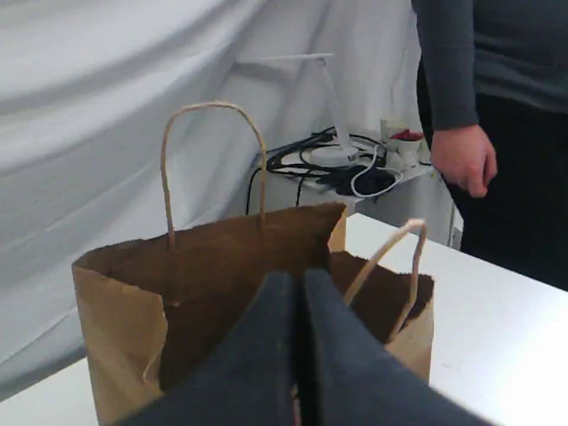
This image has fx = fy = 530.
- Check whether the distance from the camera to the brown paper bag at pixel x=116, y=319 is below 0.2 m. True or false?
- false
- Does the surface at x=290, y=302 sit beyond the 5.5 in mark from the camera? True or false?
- false
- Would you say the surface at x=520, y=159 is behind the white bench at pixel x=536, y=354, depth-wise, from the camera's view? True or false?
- true
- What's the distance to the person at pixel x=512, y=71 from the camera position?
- 958 mm
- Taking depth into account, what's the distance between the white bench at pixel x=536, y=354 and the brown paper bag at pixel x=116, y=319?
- 522 mm
